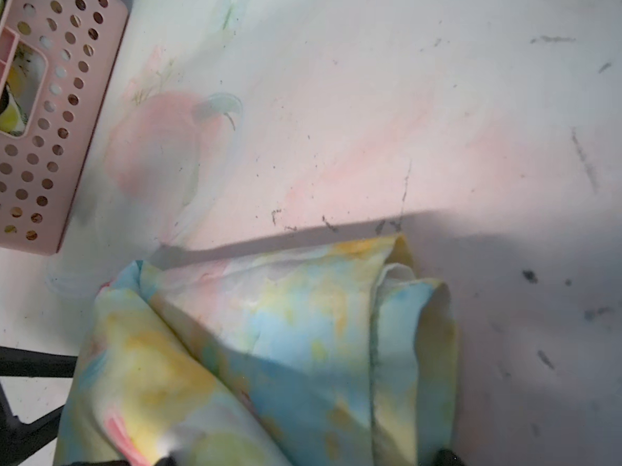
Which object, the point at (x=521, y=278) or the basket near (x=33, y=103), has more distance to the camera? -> The basket near (x=33, y=103)
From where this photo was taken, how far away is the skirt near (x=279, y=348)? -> 4.2 inches
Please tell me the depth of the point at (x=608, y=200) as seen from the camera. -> 3.6 inches
